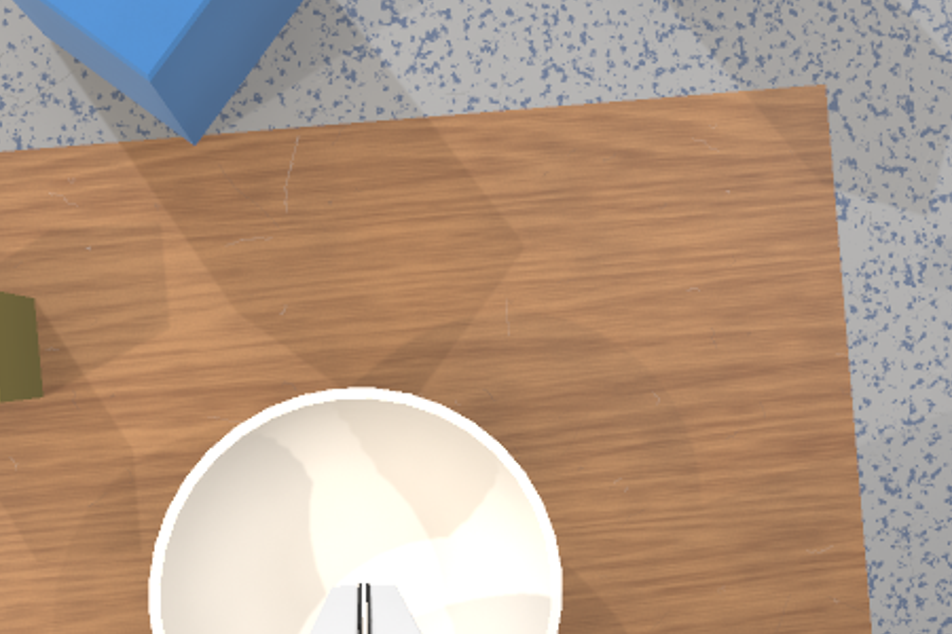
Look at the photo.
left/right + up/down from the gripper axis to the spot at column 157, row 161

Left by 6.4cm, up by 10.9cm.

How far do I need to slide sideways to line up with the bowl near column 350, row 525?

Left by 0.4cm.

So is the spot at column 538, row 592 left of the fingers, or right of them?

Right.

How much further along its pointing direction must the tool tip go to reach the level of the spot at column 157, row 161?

10.1cm.

